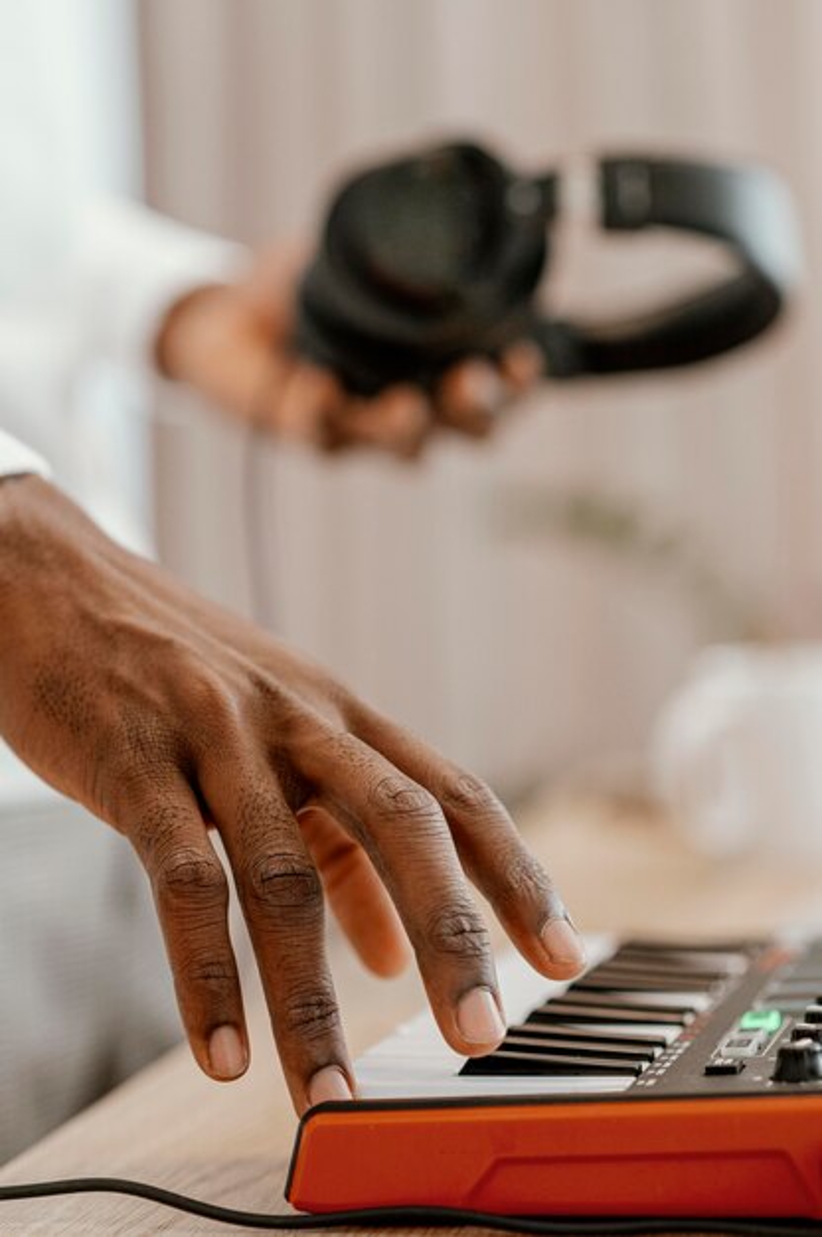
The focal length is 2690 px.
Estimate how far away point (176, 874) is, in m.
0.631
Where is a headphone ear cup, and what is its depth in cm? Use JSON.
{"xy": [419, 269], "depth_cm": 102.6}
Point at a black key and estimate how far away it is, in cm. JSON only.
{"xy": [544, 1066], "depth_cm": 65.7}
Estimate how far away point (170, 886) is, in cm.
63.1
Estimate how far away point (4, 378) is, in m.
1.039
